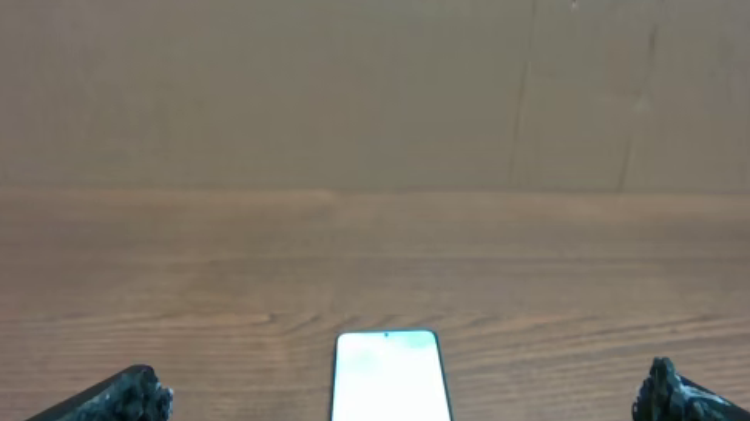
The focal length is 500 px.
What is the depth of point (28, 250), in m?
0.484
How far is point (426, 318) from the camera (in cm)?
40.8
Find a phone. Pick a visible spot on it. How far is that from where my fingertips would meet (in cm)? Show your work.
Where the fingertips would meet: pixel (403, 394), depth ≈ 9.5 cm
Phone: pixel (394, 409), depth ≈ 31.3 cm
Ahead = object depth − fingertip depth = 31.3 − 9.5 = 21.8 cm
Right of the fingertips ≈ -0.8 cm
Down from the fingertips ≈ 8.7 cm
Straight-line distance = √(ahead² + right² + down²) = √(21.8² + (-0.8)² + 8.7²) = 23.5 cm
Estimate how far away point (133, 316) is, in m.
0.399
